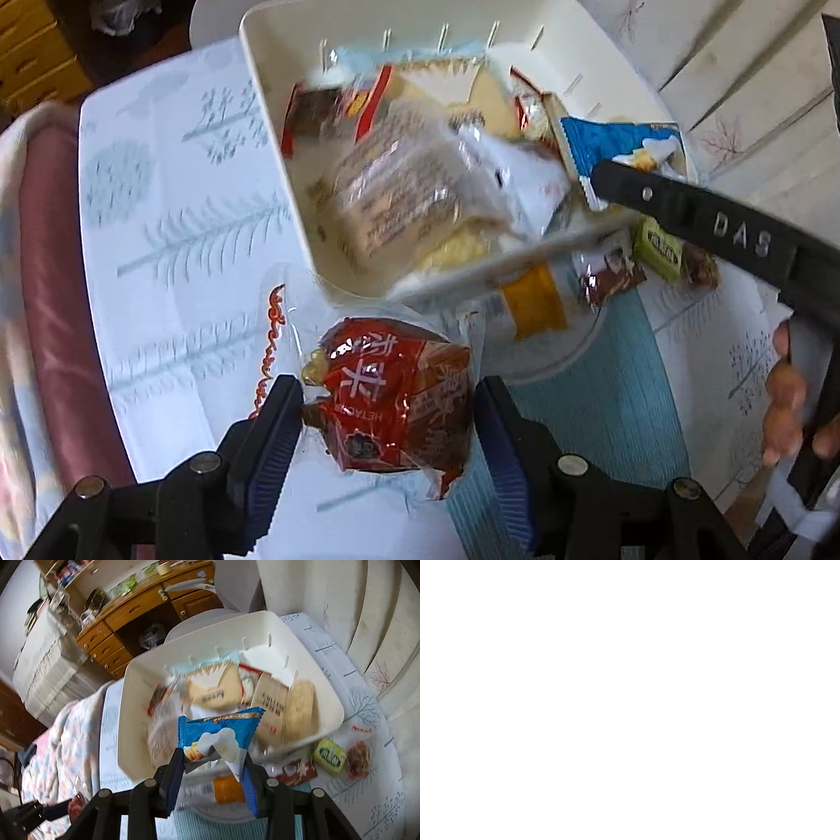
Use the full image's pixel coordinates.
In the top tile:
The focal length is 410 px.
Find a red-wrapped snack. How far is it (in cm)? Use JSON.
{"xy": [393, 404], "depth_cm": 10.1}
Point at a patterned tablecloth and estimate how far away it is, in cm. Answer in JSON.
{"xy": [175, 232], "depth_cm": 29.1}
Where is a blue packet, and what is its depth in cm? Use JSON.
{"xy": [618, 143], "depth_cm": 17.1}
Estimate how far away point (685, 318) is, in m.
0.318
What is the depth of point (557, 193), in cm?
25.4
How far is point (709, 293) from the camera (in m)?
0.330
